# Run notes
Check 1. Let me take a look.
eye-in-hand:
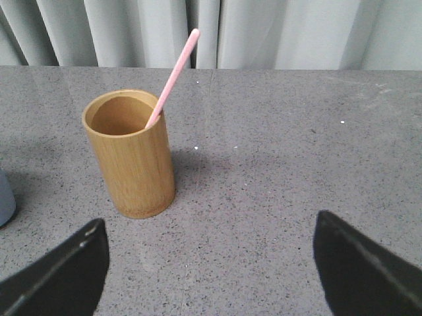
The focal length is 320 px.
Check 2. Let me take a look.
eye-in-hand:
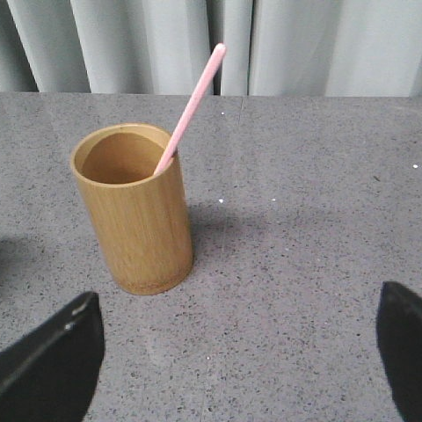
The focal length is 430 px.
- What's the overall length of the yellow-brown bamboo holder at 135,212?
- ~5.8 inches.
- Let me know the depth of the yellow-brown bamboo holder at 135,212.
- ~12.3 inches.
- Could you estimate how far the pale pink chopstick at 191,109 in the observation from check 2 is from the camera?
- ~11.5 inches.
